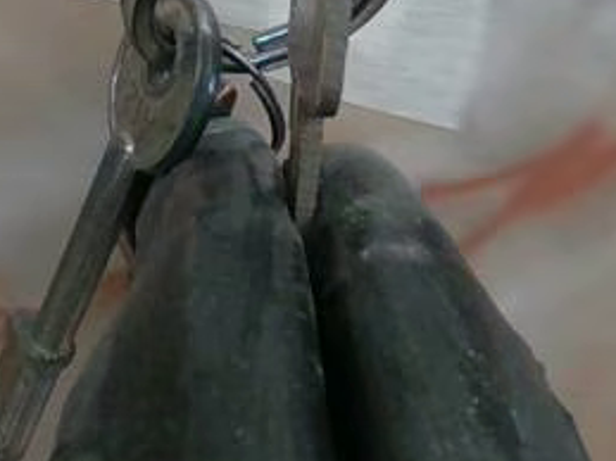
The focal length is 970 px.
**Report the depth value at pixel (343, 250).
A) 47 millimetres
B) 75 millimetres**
B

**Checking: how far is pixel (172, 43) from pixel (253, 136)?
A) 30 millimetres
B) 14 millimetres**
B

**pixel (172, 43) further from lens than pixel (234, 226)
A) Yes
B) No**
A

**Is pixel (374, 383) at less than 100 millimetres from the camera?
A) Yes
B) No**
A

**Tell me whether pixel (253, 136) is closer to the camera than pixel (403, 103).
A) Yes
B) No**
A

